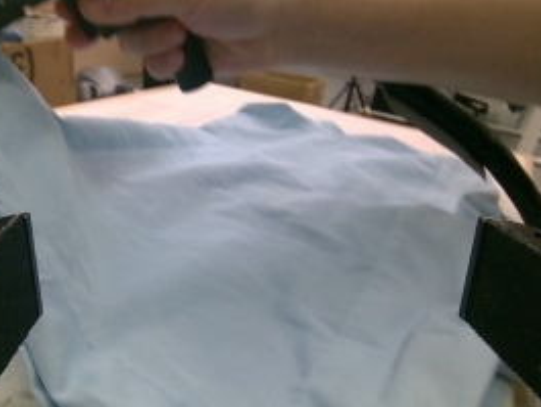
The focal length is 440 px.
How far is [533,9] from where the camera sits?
0.829ft

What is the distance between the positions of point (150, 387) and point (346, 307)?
122 millimetres

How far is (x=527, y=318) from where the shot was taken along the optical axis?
3.39 inches

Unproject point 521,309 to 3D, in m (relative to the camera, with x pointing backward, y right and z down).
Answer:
(-0.087, 0.045, 0.019)

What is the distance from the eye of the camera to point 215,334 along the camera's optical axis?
22.1 centimetres

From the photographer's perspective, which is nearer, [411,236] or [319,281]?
[319,281]

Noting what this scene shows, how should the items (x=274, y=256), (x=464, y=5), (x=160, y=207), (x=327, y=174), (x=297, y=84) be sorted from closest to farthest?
(x=464, y=5) → (x=274, y=256) → (x=160, y=207) → (x=327, y=174) → (x=297, y=84)

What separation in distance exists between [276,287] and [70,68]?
2.07 m

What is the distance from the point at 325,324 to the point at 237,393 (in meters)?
0.07

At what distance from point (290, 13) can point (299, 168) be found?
7.32 inches

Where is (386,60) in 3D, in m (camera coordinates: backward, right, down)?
(-0.270, 0.066, -0.083)

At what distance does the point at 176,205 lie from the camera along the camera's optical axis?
339mm

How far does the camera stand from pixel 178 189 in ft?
1.19

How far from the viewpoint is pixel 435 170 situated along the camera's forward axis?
47.6cm

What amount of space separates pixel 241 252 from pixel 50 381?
0.15 meters

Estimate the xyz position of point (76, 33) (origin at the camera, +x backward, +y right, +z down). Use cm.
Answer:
(-23.0, -10.5, -9.3)

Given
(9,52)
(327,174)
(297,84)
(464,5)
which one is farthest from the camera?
(297,84)

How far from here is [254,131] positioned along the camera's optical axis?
0.53 m

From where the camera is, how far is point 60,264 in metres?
0.21

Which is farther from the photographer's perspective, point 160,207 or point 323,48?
point 160,207

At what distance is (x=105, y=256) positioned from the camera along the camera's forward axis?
0.27 m

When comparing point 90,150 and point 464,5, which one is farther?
point 90,150

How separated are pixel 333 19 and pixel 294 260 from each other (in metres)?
0.15
